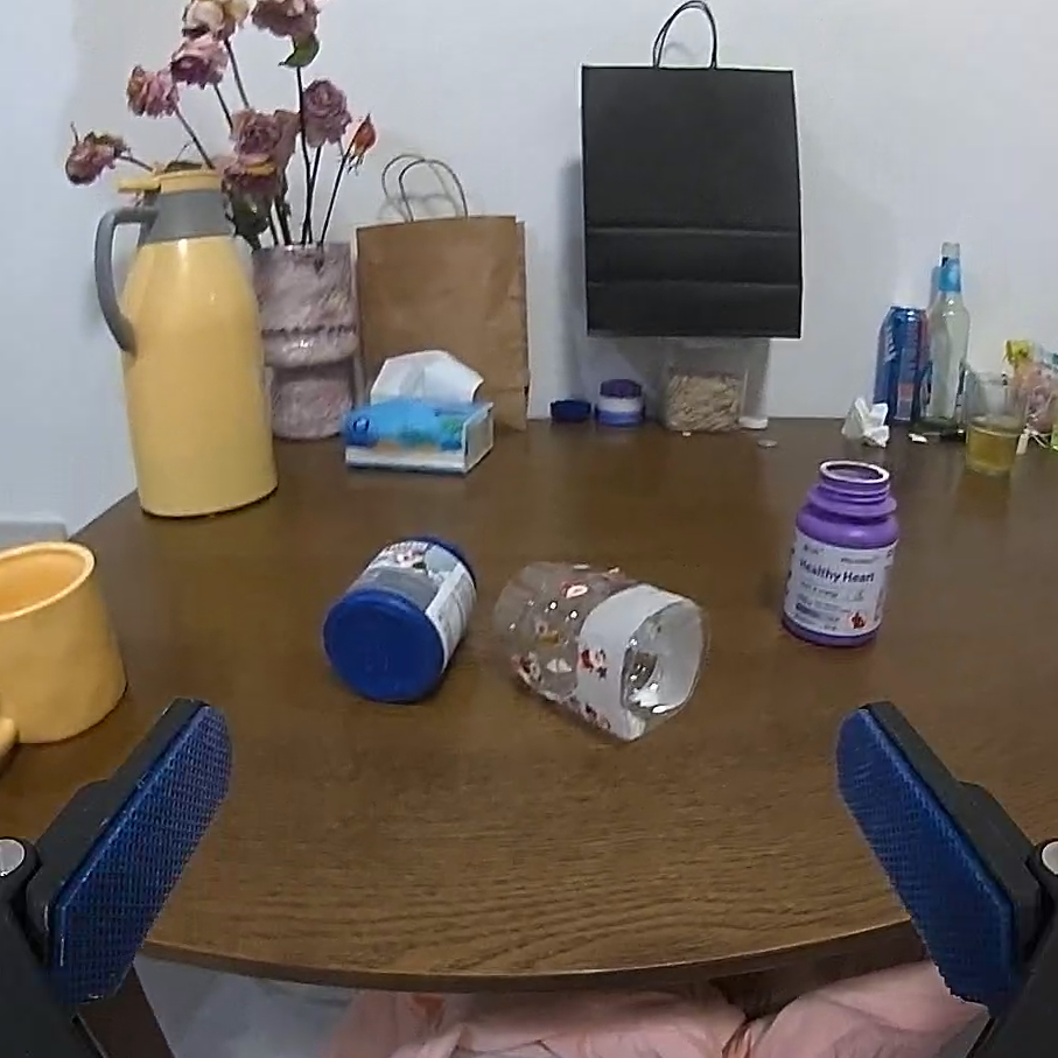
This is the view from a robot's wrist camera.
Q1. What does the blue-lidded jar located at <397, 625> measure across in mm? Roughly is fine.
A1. about 59 mm

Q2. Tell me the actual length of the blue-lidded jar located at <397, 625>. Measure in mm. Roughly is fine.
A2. about 91 mm

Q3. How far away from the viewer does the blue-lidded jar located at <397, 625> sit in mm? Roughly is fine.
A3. about 329 mm

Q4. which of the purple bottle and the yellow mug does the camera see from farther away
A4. the purple bottle

